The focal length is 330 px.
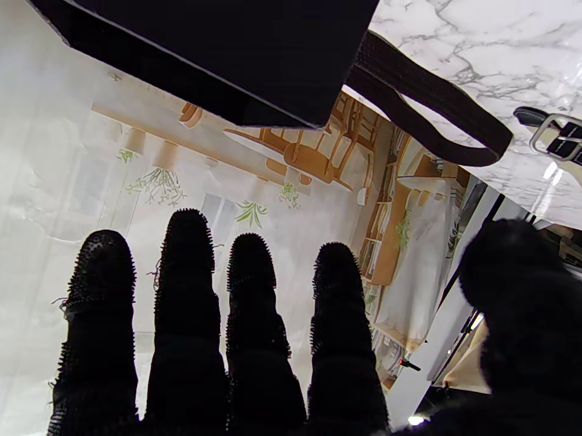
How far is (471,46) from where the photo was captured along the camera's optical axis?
315 mm

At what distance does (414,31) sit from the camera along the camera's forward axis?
1.062 feet

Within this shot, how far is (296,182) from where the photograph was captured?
775 mm

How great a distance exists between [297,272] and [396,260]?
49.9 cm

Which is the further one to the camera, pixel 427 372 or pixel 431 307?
pixel 427 372

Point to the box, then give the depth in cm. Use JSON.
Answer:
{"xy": [239, 54], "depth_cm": 13.8}

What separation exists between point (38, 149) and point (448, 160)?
654mm

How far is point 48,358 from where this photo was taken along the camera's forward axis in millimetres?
508

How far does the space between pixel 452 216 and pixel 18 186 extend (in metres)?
1.406

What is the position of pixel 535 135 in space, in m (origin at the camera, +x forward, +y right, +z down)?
(0.422, 0.286, -0.097)

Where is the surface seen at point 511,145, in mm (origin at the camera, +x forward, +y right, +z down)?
(511, 314, -105)

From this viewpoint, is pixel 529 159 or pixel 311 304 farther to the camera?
pixel 311 304

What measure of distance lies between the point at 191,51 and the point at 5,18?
0.495 m

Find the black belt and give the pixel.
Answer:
(433, 115)

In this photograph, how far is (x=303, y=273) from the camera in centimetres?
85.4

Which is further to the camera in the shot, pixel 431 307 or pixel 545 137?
pixel 431 307

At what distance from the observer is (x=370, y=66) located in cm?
36.4

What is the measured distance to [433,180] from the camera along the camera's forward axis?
1263 mm

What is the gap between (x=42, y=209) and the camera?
46.7 centimetres
